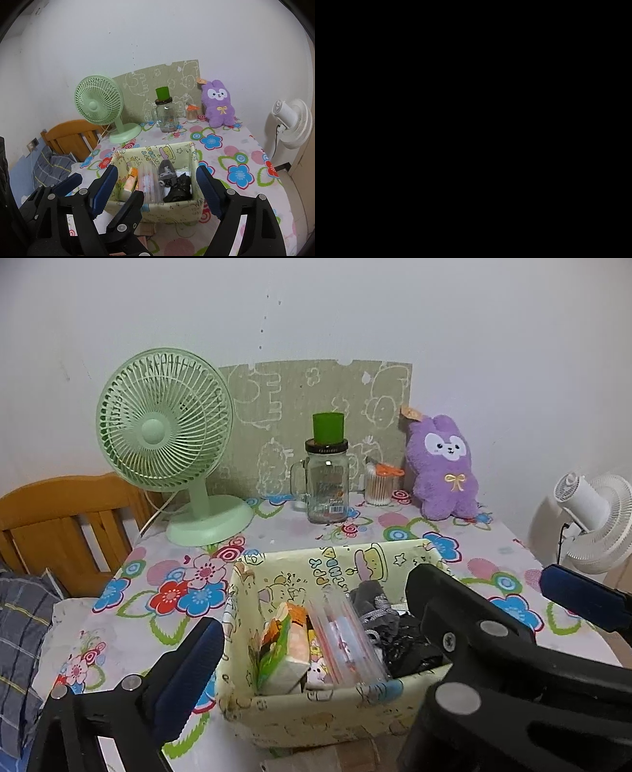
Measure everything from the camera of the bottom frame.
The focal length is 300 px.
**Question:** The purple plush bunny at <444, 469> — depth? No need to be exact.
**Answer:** About 51 cm.

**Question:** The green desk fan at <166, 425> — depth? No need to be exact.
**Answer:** About 34 cm.

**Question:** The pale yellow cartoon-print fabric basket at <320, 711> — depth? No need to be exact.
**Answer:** About 14 cm.

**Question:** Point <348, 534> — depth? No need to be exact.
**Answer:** About 49 cm.

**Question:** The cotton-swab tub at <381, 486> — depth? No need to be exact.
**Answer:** About 56 cm.

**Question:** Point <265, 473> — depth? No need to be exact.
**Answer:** About 63 cm.

